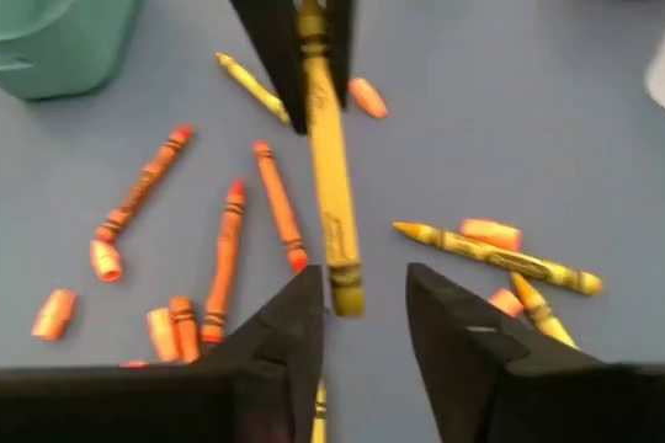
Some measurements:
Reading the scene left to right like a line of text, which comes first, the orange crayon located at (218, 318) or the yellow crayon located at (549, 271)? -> The orange crayon.
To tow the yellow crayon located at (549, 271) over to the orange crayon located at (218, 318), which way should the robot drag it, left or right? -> Left.
